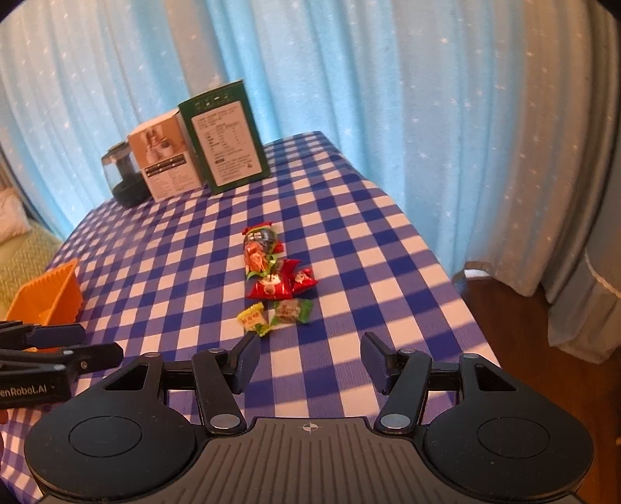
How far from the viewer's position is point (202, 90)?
646 mm

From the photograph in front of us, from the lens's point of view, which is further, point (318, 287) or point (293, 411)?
point (318, 287)

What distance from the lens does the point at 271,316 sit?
309mm

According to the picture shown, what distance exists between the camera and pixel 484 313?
1078 mm

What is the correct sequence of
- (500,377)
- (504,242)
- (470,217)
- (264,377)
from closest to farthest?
1. (500,377)
2. (264,377)
3. (470,217)
4. (504,242)

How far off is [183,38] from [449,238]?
1087 mm

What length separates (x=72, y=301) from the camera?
369mm

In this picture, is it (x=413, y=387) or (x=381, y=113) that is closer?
(x=413, y=387)

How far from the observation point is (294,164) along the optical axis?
0.59m

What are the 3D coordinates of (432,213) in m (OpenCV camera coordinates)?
(0.418, -0.190, 0.920)

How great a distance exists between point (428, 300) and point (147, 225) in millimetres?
548

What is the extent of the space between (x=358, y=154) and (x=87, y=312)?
2.738 ft

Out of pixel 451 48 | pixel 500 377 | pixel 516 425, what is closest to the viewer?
pixel 516 425

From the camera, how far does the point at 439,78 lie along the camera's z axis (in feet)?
2.01

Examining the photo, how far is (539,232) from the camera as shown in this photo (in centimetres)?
86.2

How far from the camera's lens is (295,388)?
0.24 m

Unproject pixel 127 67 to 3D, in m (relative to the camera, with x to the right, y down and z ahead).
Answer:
(-0.590, -0.653, 0.627)

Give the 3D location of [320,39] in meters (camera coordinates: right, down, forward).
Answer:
(0.028, -0.612, 0.597)

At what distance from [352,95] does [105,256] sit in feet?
2.51

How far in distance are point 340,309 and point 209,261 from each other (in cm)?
21.5

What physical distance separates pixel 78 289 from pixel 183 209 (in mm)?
269

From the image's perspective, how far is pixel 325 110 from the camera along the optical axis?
74.2cm

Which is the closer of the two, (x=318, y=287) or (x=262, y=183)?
(x=318, y=287)
